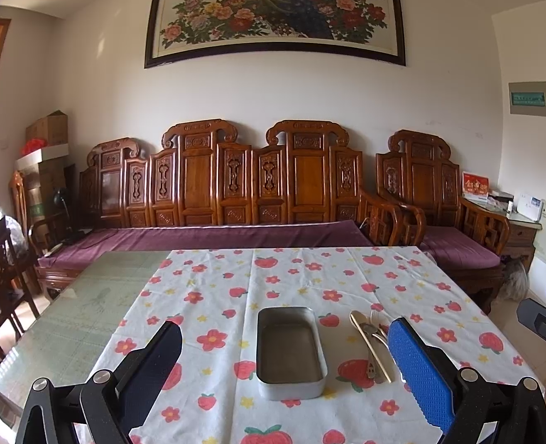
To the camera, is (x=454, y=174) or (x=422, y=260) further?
(x=454, y=174)

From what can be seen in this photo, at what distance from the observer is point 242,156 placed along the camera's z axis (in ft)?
5.187

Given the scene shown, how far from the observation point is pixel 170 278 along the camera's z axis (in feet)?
2.519

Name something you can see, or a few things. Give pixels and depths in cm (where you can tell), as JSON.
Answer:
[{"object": "glass-topped table", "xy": [77, 321]}, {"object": "empty metal tin", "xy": [289, 351], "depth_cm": 48.0}, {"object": "carved wooden sofa", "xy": [244, 191], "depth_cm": 159.5}, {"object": "strawberry-print tablecloth", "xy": [244, 283], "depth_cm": 74.6}]

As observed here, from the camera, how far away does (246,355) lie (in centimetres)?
47.3

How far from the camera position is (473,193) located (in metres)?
1.513

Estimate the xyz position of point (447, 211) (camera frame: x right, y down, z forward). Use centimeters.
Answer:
(125.7, -10.8, 154.3)

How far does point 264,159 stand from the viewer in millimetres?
1582

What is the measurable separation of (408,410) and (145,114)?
6.624ft

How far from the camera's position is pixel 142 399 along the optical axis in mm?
65

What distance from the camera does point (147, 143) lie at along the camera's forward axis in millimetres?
1609

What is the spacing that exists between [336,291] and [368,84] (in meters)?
1.452

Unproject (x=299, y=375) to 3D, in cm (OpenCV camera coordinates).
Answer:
(4.8, 28.7, 41.9)

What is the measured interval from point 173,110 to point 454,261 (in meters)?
1.913

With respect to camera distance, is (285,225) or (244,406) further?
(285,225)

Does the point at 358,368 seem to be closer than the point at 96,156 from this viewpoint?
Yes

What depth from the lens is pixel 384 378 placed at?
390 mm

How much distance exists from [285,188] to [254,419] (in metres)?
1.370
